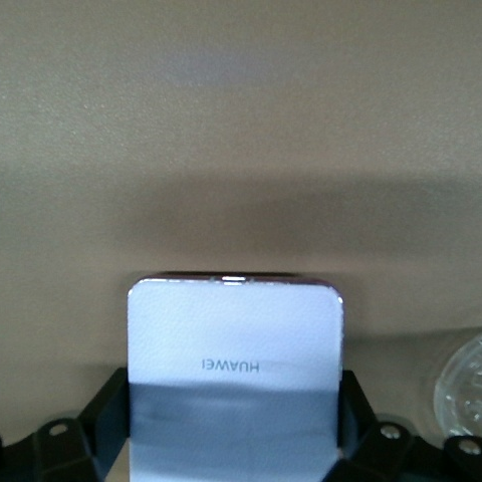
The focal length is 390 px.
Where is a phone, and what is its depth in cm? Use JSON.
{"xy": [236, 358], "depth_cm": 13.2}
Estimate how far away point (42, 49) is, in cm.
13.1
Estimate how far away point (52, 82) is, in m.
0.133
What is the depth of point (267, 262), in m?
0.150
